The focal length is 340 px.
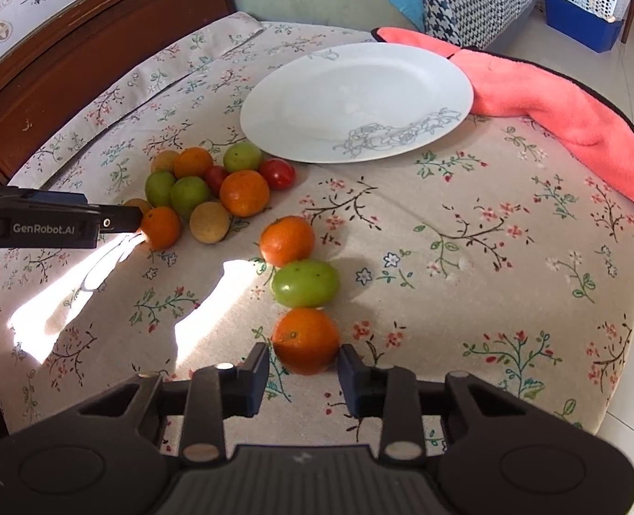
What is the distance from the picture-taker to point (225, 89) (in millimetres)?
348

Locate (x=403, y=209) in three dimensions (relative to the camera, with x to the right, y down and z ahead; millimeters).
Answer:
(56, -31, 214)

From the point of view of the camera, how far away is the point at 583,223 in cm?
18.9

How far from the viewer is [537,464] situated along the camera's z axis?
0.148 ft

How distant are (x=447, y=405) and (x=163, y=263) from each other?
20.6 cm

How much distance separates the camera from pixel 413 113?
255 millimetres

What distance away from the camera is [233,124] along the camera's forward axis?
301 millimetres

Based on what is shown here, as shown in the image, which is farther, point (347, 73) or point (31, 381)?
point (347, 73)

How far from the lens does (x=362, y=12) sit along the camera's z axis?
377mm

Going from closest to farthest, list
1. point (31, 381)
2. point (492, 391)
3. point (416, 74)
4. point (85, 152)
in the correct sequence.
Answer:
point (492, 391) → point (31, 381) → point (416, 74) → point (85, 152)

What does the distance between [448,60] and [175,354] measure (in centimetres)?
33.7

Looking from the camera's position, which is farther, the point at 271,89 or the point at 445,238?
the point at 271,89

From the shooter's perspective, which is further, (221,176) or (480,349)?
(221,176)

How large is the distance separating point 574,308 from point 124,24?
571mm

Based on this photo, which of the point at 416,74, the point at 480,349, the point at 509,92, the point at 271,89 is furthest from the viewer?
the point at 271,89

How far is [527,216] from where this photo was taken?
0.656ft

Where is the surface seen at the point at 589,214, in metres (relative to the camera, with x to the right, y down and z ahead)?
(0.202, -0.034, 0.193)

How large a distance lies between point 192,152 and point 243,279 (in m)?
0.115

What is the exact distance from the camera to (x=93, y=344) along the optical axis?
0.198 meters

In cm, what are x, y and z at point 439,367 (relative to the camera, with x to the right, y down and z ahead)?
(6.3, 5.5, 16.1)

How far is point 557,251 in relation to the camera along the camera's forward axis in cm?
18.3

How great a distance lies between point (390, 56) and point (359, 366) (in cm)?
32.2

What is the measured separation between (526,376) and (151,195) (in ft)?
0.911
